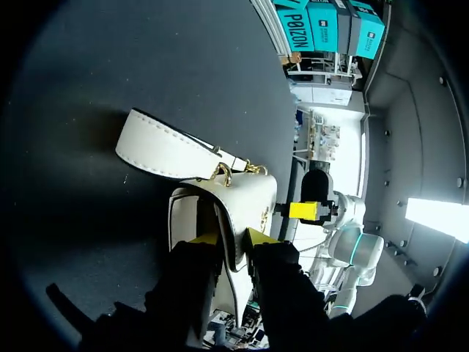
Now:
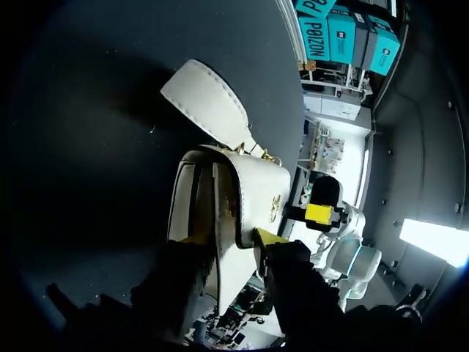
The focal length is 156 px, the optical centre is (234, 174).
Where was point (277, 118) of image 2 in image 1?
[261, 122]
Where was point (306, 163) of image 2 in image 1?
[304, 154]
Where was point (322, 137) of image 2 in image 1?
[317, 126]
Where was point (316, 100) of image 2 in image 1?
[307, 90]
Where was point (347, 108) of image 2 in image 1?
[339, 94]
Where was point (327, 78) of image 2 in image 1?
[315, 67]
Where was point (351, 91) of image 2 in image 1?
[340, 77]
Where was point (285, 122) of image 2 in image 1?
[272, 123]
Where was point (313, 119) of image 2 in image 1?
[305, 108]
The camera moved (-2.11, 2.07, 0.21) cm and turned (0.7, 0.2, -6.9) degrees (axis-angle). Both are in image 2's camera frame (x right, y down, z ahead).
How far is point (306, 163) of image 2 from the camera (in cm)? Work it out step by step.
In image 1: (304, 154)
Lens distortion: too large to triangulate
Depth ~ 436.1 cm
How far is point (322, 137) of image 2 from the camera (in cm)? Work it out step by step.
In image 1: (317, 126)
Lens distortion: too large to triangulate
Depth ~ 452.2 cm
